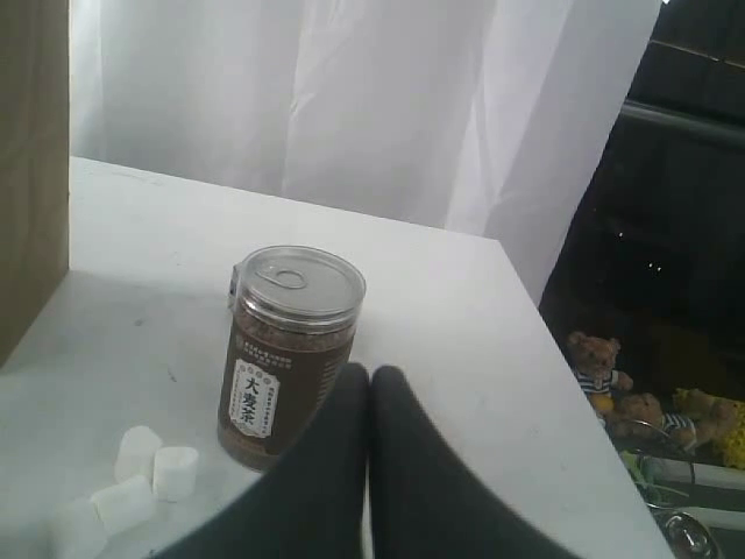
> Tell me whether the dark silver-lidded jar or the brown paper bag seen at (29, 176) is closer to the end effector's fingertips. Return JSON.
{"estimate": "dark silver-lidded jar"}
